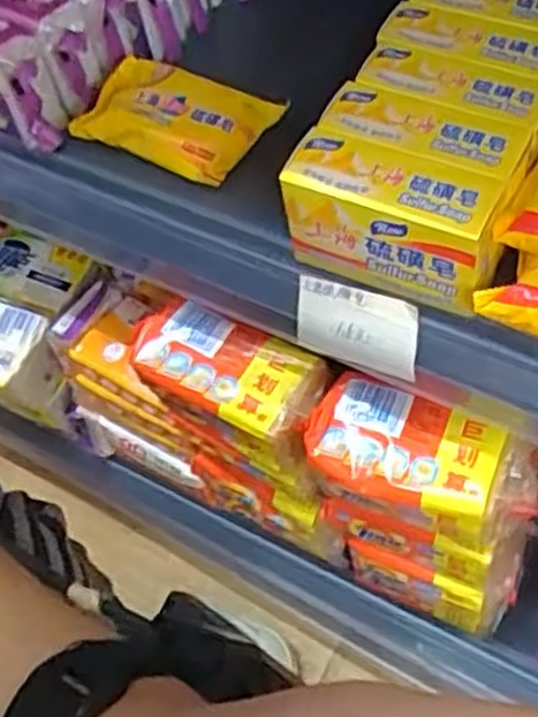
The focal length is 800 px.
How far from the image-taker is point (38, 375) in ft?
2.30

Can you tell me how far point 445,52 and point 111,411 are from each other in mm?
392

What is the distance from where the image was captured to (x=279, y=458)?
502 millimetres

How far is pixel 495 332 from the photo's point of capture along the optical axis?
381mm

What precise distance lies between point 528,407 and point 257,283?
0.16 m

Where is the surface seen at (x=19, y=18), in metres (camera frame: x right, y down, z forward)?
(-0.136, -0.191, 0.460)

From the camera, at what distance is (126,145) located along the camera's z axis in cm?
47.2

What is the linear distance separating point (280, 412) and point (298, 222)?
0.13 m

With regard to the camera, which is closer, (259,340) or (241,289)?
(241,289)

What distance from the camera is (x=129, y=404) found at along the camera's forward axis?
2.070 feet

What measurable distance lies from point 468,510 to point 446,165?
0.19 m

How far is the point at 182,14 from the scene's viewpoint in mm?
531

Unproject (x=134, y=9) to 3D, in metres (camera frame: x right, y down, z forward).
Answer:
(-0.082, -0.217, 0.500)

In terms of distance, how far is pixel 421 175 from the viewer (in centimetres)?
36.1

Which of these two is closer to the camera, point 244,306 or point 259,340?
point 244,306

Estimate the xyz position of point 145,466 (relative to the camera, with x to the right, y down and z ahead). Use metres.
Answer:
(-0.100, 0.089, 0.718)

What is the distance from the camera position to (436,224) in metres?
0.34

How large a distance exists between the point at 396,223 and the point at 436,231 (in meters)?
0.02

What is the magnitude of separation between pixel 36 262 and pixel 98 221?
0.24m

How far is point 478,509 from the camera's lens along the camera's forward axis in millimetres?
431
